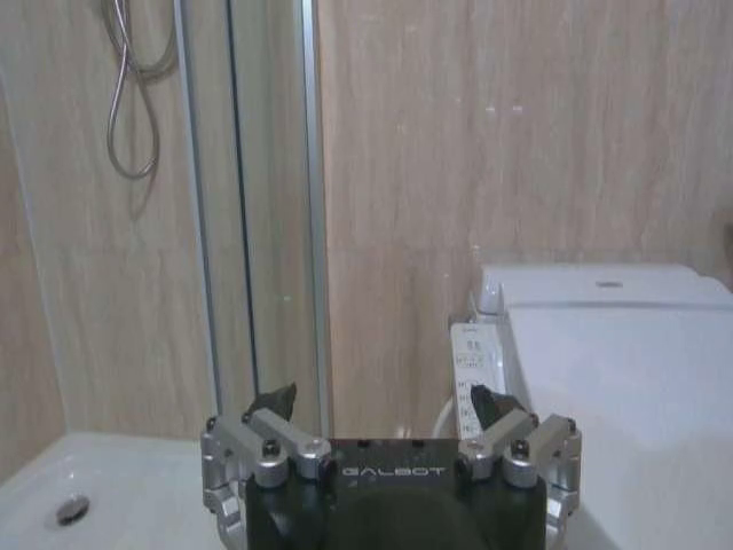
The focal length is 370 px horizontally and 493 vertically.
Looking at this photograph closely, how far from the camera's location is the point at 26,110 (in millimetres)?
1021

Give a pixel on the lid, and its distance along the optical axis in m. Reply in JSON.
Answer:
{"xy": [640, 390], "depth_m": 0.518}

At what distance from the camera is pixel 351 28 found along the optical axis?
2.984 ft

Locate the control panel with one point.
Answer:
[474, 379]

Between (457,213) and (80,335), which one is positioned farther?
(80,335)

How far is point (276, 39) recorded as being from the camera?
0.879m

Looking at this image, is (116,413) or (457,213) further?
(116,413)

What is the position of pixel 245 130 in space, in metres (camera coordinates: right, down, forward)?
(-0.314, -0.286, 0.928)

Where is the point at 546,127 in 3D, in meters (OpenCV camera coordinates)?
(0.409, -0.269, 0.857)

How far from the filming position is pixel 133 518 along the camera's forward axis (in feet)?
3.174

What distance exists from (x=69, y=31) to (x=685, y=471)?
1441 millimetres

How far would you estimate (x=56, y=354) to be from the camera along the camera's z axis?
3.780 feet

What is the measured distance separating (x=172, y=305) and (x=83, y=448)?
471 millimetres

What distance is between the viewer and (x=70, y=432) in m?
1.189

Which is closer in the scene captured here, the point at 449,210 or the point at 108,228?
the point at 449,210

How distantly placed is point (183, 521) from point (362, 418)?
50.2 centimetres

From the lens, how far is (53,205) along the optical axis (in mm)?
1064

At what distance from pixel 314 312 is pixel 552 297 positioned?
584 millimetres

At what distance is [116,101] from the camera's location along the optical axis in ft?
3.204
